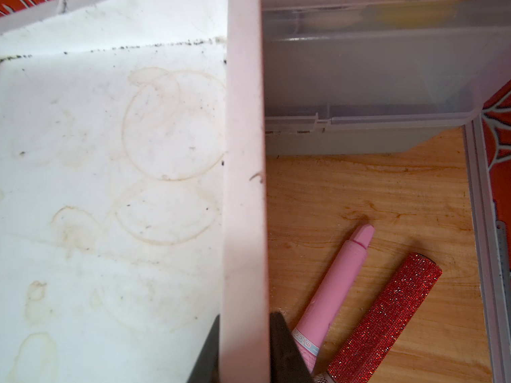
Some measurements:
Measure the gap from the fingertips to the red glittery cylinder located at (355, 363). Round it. about 25 cm
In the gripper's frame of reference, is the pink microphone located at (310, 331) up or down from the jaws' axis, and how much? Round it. down: 18 cm
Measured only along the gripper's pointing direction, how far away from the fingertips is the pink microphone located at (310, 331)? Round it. about 12 cm
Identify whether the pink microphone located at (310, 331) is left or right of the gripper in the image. right
